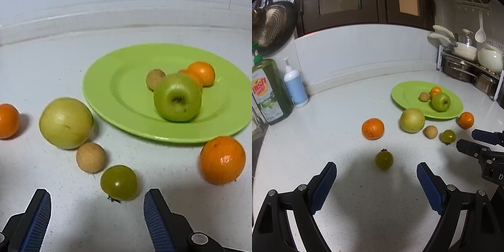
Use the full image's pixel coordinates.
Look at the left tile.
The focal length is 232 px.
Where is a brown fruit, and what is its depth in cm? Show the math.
Location: (90, 158)
Opposite edges: (80, 169), (102, 147)
Apparent span = sqrt((102 - 80)**2 + (169 - 147)**2) = 31 px
True span ~ 2.6 cm
Depth = focal length * true span / apparent span = 232 * 2.6 / 31 = 19.5 cm
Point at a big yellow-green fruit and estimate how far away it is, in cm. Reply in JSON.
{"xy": [66, 128], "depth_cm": 20.1}
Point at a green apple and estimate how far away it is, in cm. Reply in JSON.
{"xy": [177, 98], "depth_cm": 20.9}
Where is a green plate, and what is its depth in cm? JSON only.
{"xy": [124, 87], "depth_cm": 28.9}
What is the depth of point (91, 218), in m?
0.172
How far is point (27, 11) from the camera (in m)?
0.459
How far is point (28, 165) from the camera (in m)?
0.218
